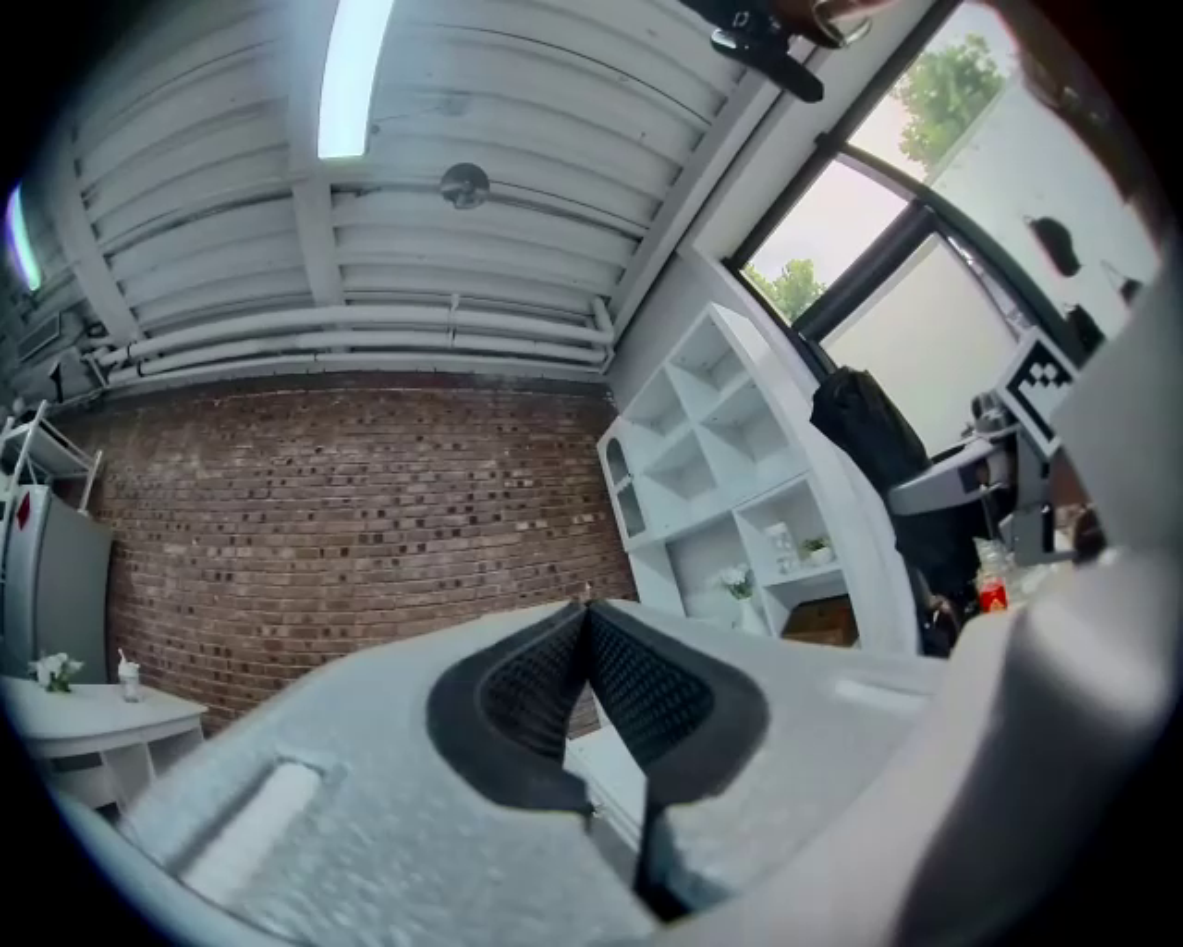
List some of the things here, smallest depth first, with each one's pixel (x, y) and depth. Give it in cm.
1. green potted plant: [819, 552]; 58.7 cm
2. white shelf: [808, 574]; 59.3 cm
3. white shelf: [779, 602]; 71.9 cm
4. white flower bouquet: [734, 579]; 81.3 cm
5. white shelf: [747, 448]; 100.2 cm
6. white shelf: [705, 363]; 111.1 cm
7. white metal rack: [697, 468]; 127.5 cm
8. white shelf: [677, 489]; 132.8 cm
9. white shelf: [657, 417]; 145.4 cm

